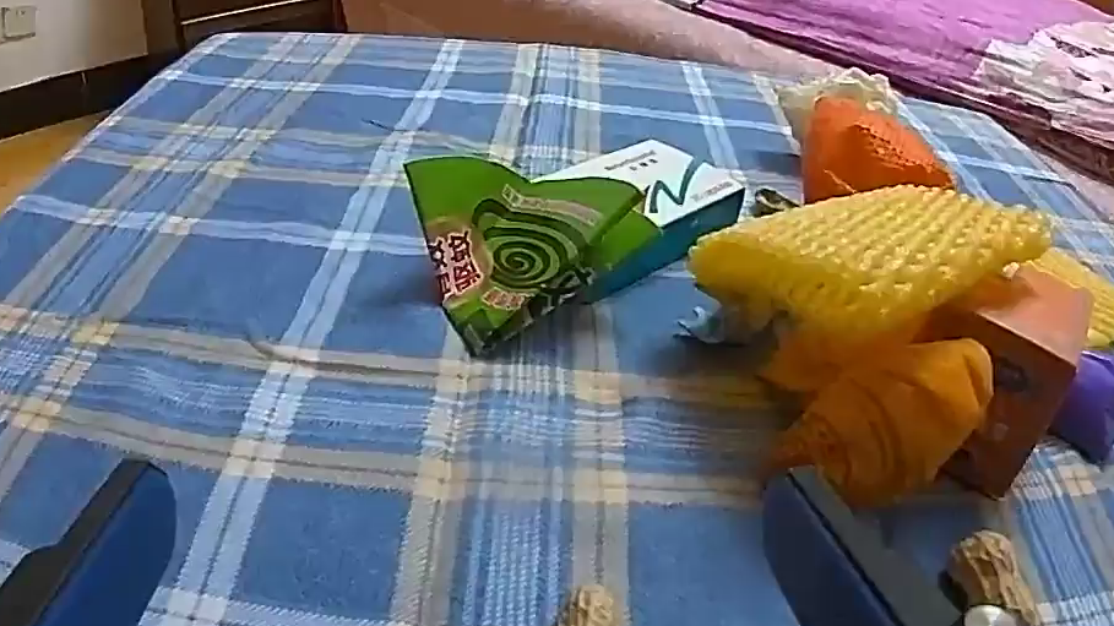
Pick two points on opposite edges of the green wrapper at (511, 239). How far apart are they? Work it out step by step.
Real size ≈ 6.6 cm
Endpoints: (431, 261), (639, 205)
Size in the image = √((639 - 431)² + (261 - 205)²) = 215 px
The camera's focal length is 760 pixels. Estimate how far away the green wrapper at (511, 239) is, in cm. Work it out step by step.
Depth = focal length · real size / size in the image = 760 · 6.6 / 215 = 23.3 cm
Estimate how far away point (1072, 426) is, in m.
0.179
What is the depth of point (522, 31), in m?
1.249
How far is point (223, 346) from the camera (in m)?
0.216
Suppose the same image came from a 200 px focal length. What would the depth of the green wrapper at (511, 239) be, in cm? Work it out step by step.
Depth = focal length · real size / size in the image = 200 · 6.6 / 215 = 6.1 cm
